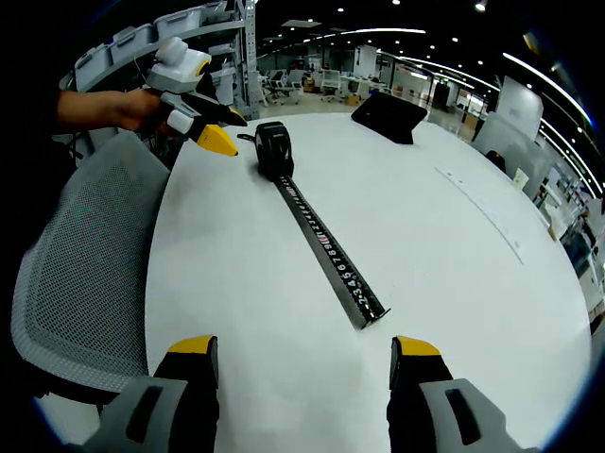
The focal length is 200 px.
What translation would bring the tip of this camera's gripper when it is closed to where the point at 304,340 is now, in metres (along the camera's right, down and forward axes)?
(-0.005, 0.027, 0.035)

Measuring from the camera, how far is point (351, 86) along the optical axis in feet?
10.666

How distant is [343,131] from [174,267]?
506mm

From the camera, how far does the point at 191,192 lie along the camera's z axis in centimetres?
29.2

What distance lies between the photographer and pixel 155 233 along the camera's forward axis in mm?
231

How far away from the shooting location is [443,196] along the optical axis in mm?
318

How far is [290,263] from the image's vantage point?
0.211 metres

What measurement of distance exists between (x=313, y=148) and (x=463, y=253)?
0.348 metres

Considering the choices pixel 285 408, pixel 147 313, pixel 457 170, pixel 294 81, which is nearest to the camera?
pixel 285 408

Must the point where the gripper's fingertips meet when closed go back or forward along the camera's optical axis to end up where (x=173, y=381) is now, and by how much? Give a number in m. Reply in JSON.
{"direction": "back", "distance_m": 0.074}

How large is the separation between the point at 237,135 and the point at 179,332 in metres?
0.477

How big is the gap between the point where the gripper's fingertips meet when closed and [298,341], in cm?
4.5

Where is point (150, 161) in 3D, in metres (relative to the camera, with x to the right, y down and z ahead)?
(-0.330, -0.166, 0.308)

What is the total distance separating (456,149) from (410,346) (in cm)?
81.4

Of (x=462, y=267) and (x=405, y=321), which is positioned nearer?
(x=405, y=321)

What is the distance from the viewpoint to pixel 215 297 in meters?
0.180

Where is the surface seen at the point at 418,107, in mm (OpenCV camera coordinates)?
(320, -377, 409)

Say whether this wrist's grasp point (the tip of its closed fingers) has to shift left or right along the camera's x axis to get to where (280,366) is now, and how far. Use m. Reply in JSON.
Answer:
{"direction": "left", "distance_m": 0.025}

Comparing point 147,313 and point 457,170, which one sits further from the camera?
point 457,170

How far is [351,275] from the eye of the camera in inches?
7.54

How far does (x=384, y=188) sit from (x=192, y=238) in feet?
0.993

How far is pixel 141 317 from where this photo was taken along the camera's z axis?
16.2 cm

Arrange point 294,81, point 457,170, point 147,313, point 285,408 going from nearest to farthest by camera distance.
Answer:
point 285,408, point 147,313, point 457,170, point 294,81

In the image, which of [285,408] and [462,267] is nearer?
[285,408]

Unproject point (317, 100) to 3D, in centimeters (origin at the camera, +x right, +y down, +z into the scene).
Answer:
(23.7, -288.2, 341.0)

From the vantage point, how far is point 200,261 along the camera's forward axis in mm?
206

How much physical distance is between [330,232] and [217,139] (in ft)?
0.549
